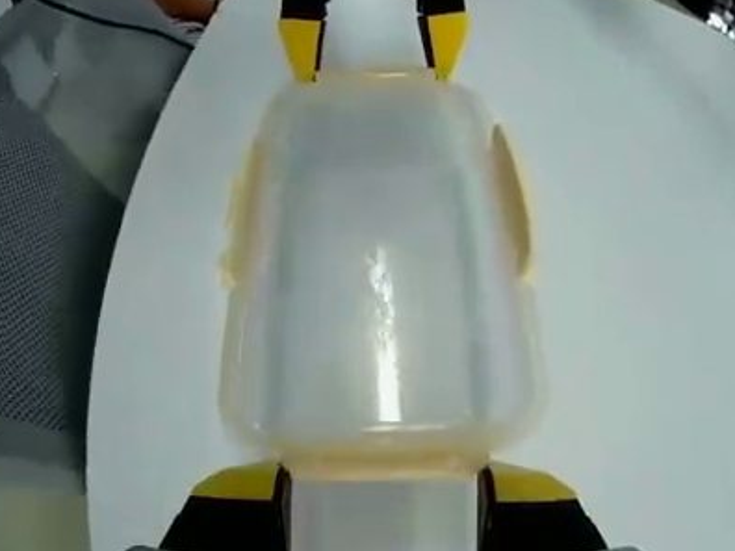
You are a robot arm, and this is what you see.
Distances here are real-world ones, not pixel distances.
**Between point (641, 101) and point (99, 492), how far is it? Round it. Say it as you would aloud.**
fifty-five centimetres

**Between point (657, 217) and point (90, 290), how far is it? Round it. Say it as you would aloud.**
forty-two centimetres

**Between point (171, 208) and point (283, 6), how far is it? Round it. Say it as you would aloud.**
fifteen centimetres

**is the camera less than 10 centimetres away from point (90, 290)
(yes/no)**
no

**Point (641, 101) is how far from the camera? Round it. Say it as you would aloud.**
thirty centimetres

